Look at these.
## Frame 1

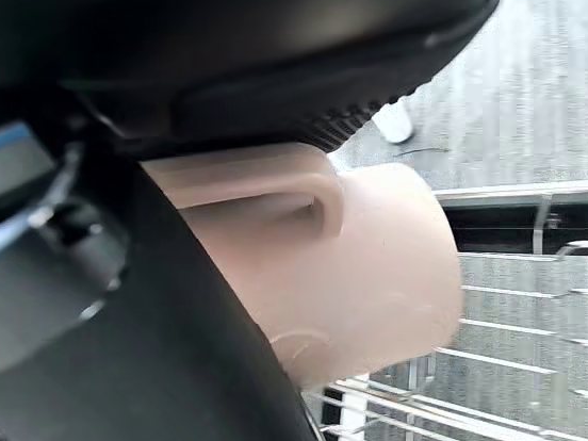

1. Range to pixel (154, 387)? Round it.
About 5 centimetres.
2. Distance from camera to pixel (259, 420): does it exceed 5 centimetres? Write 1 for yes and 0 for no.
1
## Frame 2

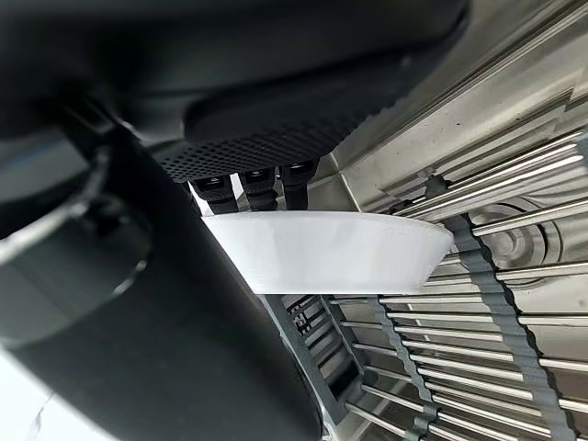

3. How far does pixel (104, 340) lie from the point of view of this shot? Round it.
About 4 centimetres.
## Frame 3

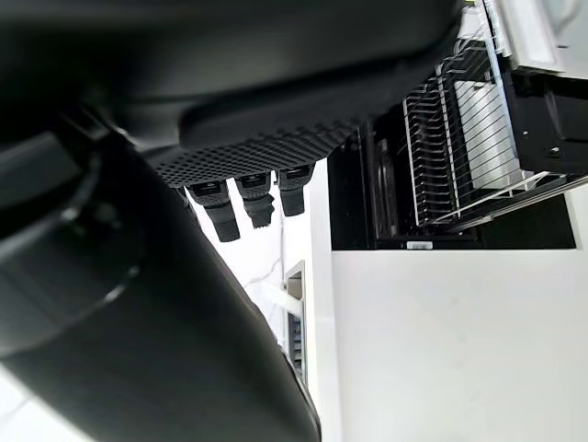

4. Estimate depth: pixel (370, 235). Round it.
About 54 centimetres.
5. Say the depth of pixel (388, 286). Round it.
About 54 centimetres.
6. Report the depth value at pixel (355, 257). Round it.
About 56 centimetres.
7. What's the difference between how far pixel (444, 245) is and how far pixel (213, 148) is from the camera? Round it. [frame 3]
About 50 centimetres.
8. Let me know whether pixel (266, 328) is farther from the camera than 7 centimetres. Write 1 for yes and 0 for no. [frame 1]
1
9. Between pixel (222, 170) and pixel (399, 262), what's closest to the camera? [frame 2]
Pixel (222, 170).
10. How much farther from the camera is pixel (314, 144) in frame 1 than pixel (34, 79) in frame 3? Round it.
4 centimetres.
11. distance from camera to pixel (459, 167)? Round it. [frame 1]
About 59 centimetres.
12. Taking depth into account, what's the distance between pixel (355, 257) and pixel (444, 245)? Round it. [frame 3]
About 18 centimetres.
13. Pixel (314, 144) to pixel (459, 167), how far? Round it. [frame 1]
About 59 centimetres.
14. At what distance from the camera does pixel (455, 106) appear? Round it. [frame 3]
About 60 centimetres.
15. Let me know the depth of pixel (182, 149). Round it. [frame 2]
About 6 centimetres.
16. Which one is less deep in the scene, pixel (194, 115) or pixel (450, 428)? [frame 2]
Pixel (194, 115).
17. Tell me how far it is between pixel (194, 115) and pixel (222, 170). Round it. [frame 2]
About 3 centimetres.
